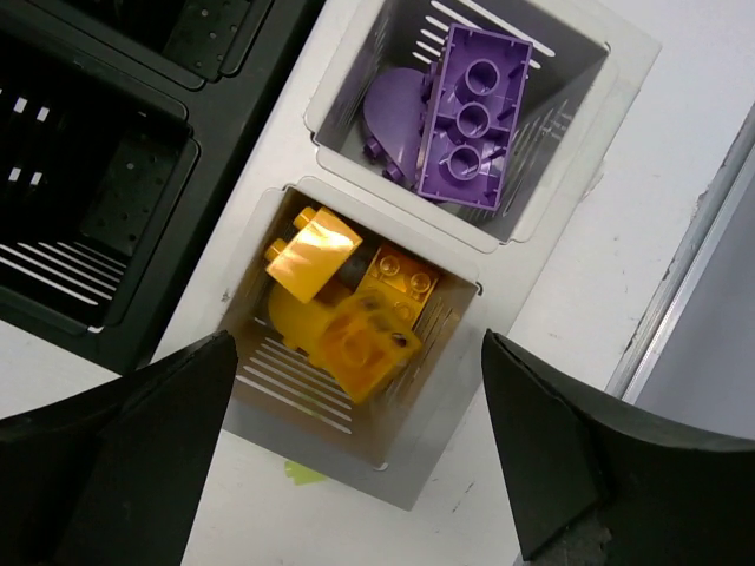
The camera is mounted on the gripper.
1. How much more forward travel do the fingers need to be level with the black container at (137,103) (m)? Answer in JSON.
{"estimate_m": 0.060}
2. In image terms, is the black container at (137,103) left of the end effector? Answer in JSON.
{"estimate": true}
